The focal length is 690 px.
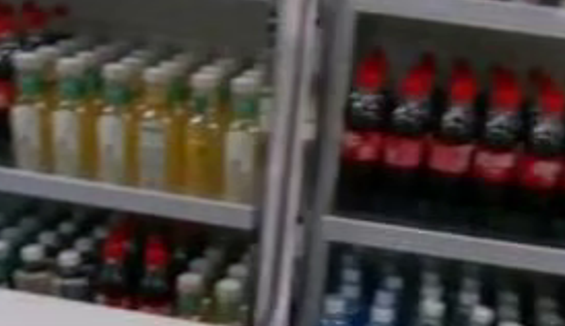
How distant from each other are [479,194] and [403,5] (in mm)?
311

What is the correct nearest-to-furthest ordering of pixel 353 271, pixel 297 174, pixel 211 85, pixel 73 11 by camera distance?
1. pixel 297 174
2. pixel 211 85
3. pixel 353 271
4. pixel 73 11

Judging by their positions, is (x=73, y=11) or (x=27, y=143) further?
(x=73, y=11)

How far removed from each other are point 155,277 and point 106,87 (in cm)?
32.2

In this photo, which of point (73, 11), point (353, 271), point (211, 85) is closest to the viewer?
point (211, 85)

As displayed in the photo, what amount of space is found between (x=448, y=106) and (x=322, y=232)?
0.277 metres

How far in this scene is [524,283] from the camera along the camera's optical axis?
1251mm

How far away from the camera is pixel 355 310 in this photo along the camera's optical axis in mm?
1154

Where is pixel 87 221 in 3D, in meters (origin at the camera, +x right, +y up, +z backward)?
(-0.380, -0.120, -1.397)

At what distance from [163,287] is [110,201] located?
171 millimetres

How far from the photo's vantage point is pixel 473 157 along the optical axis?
3.447 feet

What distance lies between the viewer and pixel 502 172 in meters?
1.031

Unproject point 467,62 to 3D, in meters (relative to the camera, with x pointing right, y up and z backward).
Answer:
(0.355, 0.189, -1.300)

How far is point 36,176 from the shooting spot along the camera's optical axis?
3.867 feet

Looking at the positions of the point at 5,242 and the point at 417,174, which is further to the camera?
the point at 5,242

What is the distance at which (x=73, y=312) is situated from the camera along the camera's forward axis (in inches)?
23.40

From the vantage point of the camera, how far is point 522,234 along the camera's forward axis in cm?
104.8

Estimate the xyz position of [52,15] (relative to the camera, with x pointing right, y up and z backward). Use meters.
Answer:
(-0.419, 0.267, -1.355)

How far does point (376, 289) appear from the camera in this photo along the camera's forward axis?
1.226 metres

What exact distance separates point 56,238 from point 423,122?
70.9 centimetres

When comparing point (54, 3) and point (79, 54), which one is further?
point (54, 3)

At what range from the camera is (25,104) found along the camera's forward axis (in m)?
1.181

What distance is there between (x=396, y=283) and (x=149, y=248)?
0.446 metres
